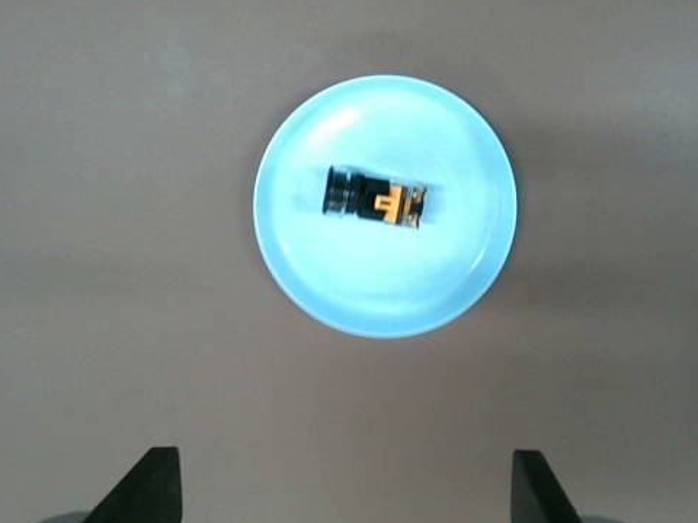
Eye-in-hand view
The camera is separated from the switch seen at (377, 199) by 375mm.
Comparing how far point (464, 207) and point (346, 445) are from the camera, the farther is point (346, 445).
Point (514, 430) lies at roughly 449mm from the camera.
